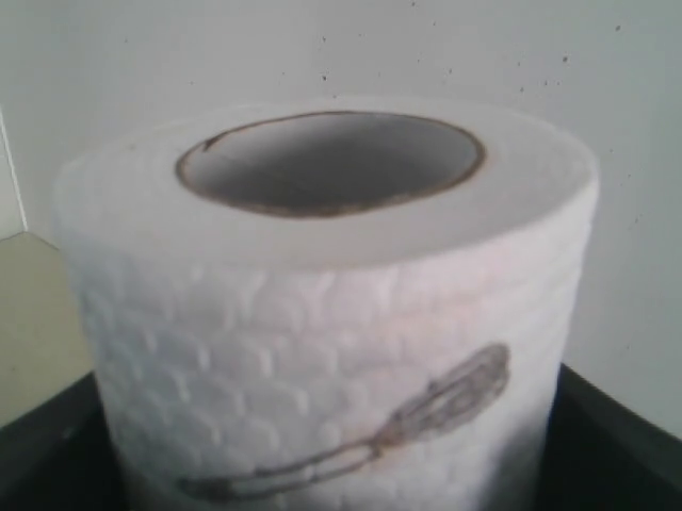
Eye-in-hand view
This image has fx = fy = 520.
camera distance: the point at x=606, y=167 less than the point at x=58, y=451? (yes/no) no
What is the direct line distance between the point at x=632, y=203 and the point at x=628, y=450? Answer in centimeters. That's roughly 25.9 cm.
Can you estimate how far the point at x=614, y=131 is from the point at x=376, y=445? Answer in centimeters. roughly 27.5 cm
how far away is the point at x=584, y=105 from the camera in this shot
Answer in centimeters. I'd estimate 28.7 cm.
